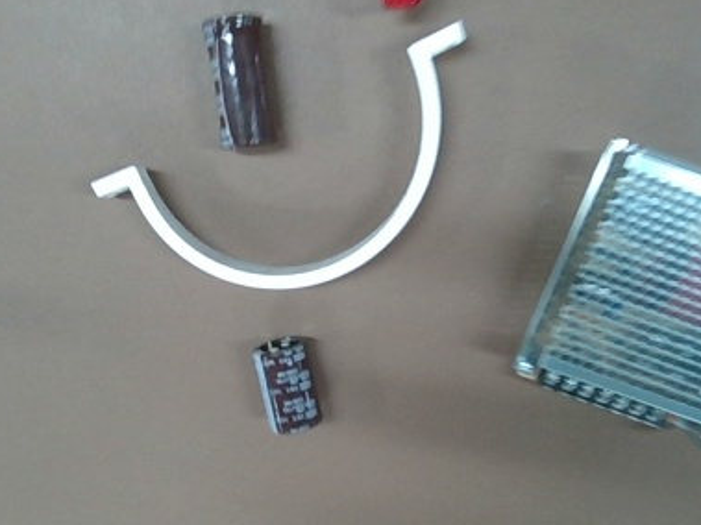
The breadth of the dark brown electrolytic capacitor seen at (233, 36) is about 0.024m.
